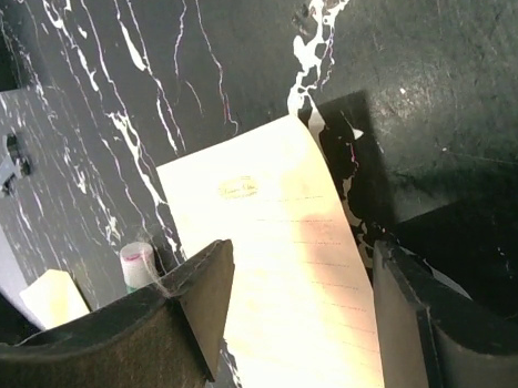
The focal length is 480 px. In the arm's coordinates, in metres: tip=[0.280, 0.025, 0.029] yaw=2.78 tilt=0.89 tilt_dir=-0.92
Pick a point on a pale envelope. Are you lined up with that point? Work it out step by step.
Pale envelope: at (251, 194)
Going straight down, the gripper lands at: (338, 231)
Error right in the image ≈ -0.046 m
Error up in the image ≈ -0.002 m
Image right, in the arm's axes = (cos(yaw), sin(yaw)) = (cos(2.78), sin(2.78)) = (-0.935, 0.354)
Image up, in the arm's axes = (-sin(yaw), cos(yaw)) = (-0.354, -0.935)
Move = error right * image right + error up * image up = -0.046 * (-0.935, 0.354) + (-0.002) * (-0.354, -0.935) = (0.044, -0.014) m
New position = tip + move = (0.280, 0.025) + (0.044, -0.014) = (0.324, 0.011) m
Length of the move = sqrt(0.044^2 + (-0.014)^2) = 0.046 m
Lined up (within 0.02 m)? 0.046 >= 0.02, so no
